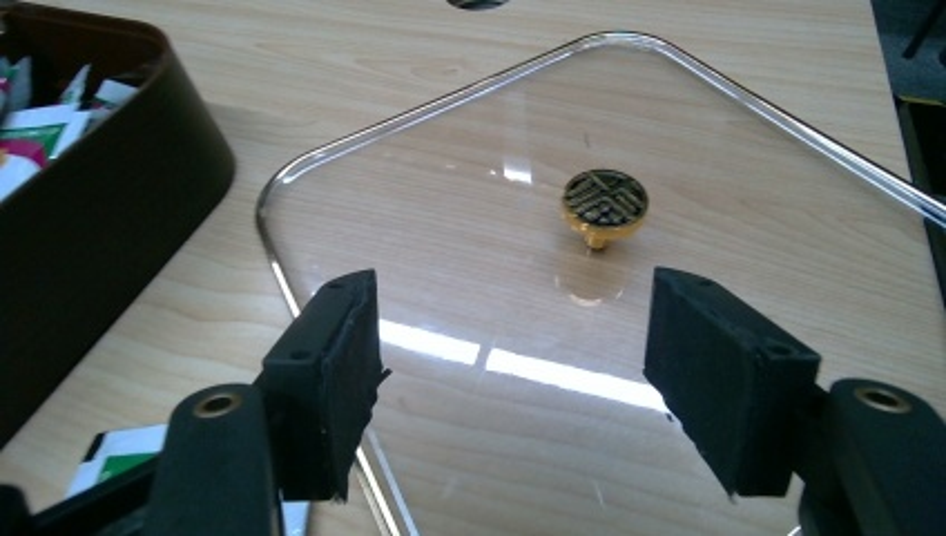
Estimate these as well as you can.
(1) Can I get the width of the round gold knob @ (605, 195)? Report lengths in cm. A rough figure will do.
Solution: 3
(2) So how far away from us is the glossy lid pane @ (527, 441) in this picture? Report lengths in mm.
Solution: 164
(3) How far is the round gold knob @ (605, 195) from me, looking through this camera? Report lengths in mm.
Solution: 187
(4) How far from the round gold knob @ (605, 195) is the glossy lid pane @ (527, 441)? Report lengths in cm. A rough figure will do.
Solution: 10
